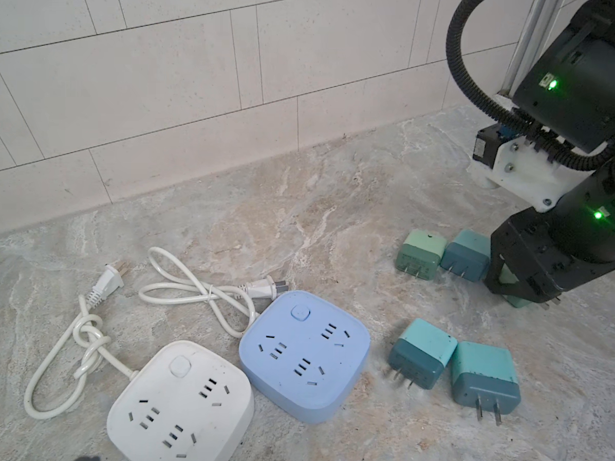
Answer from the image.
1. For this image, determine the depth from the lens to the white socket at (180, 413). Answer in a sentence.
The distance between the lens and the white socket at (180, 413) is 24.3 centimetres.
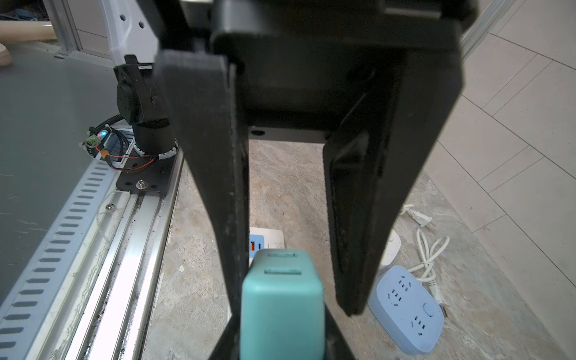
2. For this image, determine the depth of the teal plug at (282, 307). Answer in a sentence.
The distance between the lens and the teal plug at (282, 307) is 5.8 centimetres.
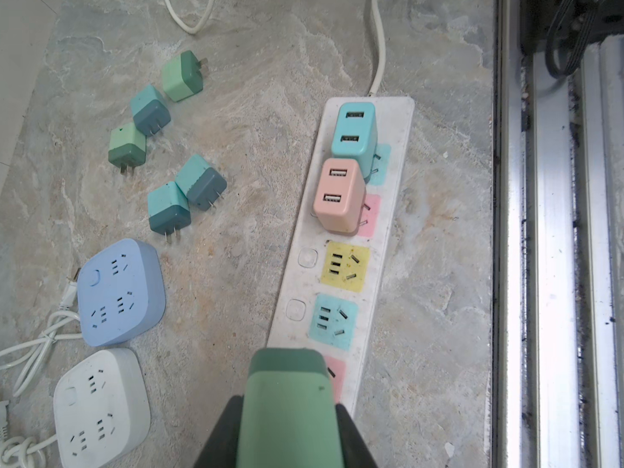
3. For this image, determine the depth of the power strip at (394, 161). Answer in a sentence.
The distance between the lens and the power strip at (394, 161) is 24.7 centimetres.
